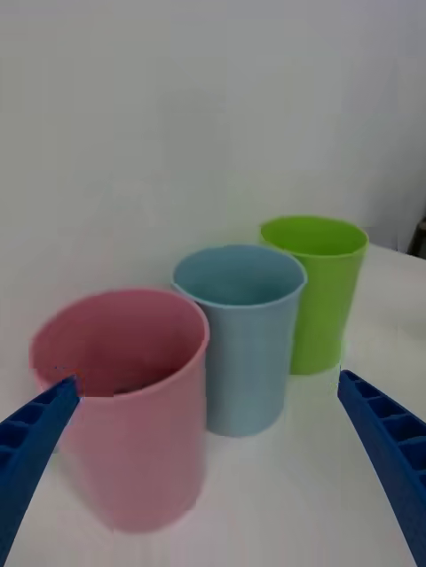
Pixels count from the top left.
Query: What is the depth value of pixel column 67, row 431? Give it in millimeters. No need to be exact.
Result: The camera is 292 millimeters from pixel column 67, row 431.
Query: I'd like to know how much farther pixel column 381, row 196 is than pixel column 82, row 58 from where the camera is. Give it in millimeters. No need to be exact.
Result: 635 millimeters farther.
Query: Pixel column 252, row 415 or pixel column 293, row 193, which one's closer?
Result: It's pixel column 252, row 415.
